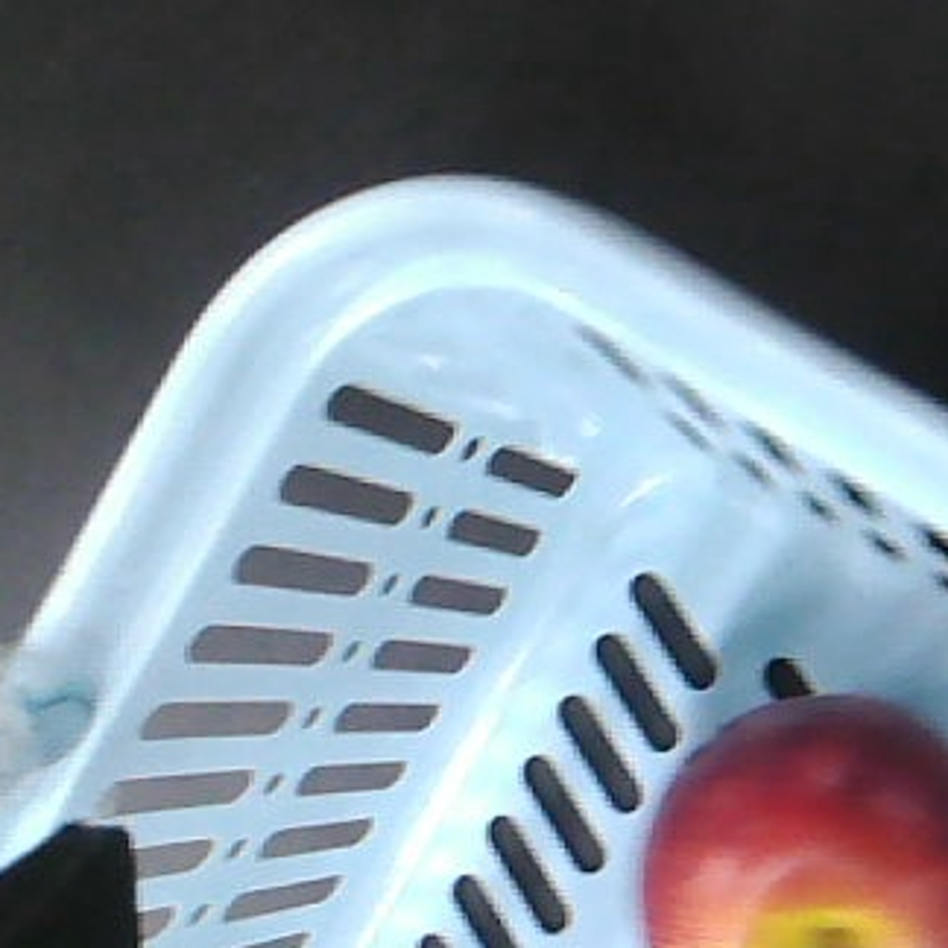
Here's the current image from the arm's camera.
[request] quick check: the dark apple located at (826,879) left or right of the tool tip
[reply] Right
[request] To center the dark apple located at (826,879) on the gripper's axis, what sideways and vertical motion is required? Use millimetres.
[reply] 38 millimetres to the right and 84 millimetres down
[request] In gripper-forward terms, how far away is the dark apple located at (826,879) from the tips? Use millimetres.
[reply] Roughly 138 millimetres
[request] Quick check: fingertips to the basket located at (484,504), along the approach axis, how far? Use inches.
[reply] Roughly 7.1 inches
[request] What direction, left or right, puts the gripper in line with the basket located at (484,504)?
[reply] Left
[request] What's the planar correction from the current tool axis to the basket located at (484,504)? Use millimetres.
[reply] 29 millimetres to the left and 22 millimetres down
